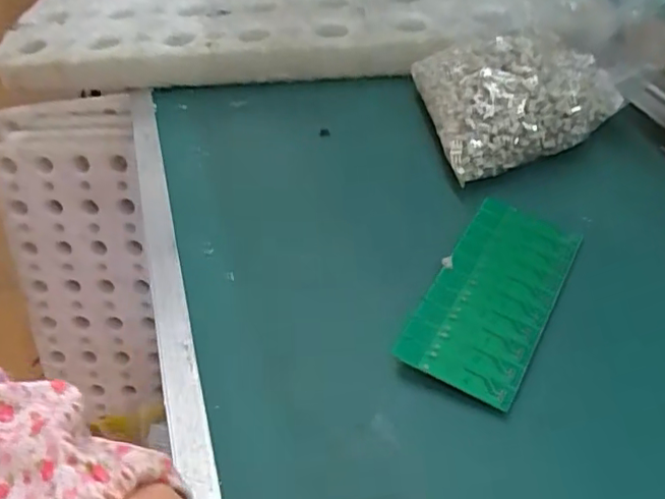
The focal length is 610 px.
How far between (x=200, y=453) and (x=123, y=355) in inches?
34.20

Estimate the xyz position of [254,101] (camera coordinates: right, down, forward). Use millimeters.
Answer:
(-67, -128, 526)

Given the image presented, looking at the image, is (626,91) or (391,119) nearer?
(626,91)

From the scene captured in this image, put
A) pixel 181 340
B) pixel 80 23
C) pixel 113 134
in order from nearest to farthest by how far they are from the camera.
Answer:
1. pixel 181 340
2. pixel 80 23
3. pixel 113 134

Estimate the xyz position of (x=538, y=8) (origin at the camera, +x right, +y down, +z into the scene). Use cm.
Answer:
(14.3, -16.7, 42.2)

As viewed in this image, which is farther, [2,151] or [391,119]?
[2,151]

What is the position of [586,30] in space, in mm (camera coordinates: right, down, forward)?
(185, -160, 444)

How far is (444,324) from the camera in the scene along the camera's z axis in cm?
32.2

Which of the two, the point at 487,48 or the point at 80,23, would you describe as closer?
the point at 487,48

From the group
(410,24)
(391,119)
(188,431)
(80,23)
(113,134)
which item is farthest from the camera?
(113,134)

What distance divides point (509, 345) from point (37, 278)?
3.158 feet

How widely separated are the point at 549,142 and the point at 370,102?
0.16 metres

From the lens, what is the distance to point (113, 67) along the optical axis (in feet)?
1.75

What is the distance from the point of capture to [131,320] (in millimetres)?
1074

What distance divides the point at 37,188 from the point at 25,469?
88.3cm

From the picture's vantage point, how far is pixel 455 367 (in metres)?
0.31

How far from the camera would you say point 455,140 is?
41.2cm

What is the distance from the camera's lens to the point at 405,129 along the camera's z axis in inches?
18.96

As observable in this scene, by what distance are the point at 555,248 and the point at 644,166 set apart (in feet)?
0.40

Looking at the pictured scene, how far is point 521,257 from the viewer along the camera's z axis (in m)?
0.35

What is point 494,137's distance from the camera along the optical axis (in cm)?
40.4

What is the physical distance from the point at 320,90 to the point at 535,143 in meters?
0.19

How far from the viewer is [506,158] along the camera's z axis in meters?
0.41
